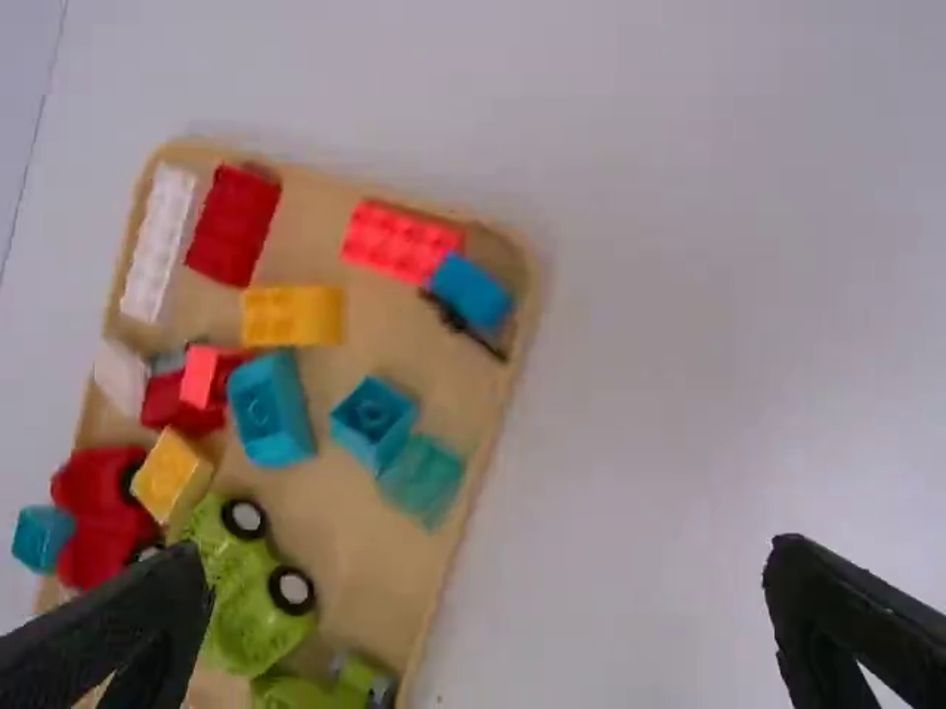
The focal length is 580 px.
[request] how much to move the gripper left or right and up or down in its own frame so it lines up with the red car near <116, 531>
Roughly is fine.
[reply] 0.22 meters left, 0.17 meters down.
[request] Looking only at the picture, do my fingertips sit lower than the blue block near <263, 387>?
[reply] Yes.
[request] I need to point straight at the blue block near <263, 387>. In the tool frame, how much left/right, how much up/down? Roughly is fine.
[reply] 0.12 meters left, 0.08 meters down.
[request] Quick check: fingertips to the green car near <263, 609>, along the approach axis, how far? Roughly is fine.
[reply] 0.14 meters.
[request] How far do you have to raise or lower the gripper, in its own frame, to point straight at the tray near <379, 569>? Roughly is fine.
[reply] 0.17 meters down.
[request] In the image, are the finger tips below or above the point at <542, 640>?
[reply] Above.
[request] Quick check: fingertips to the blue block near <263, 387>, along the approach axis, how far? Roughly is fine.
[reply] 0.20 meters.
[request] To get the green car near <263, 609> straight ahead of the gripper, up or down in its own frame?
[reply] Down.
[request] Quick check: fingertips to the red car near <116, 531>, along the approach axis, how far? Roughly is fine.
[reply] 0.19 meters.
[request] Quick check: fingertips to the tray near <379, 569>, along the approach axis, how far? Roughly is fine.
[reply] 0.16 meters.
